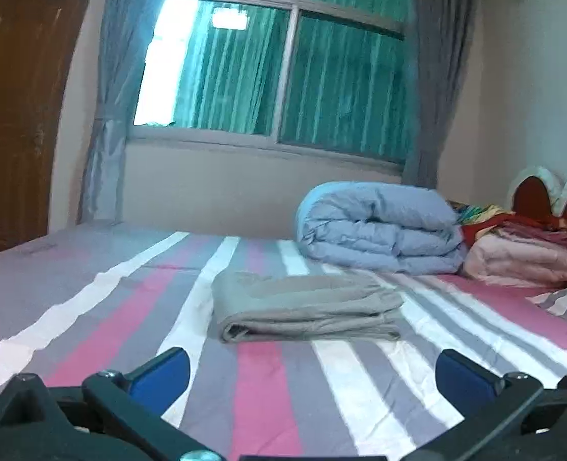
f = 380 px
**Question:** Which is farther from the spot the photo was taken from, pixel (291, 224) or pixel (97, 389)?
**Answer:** Pixel (291, 224) is deeper.

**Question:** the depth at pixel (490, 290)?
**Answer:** Roughly 102 centimetres from the viewpoint.

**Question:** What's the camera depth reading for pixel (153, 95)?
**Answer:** Roughly 201 centimetres.

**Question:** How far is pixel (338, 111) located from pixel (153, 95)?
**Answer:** Just about 107 centimetres.

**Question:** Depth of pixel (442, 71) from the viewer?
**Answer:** Roughly 196 centimetres.

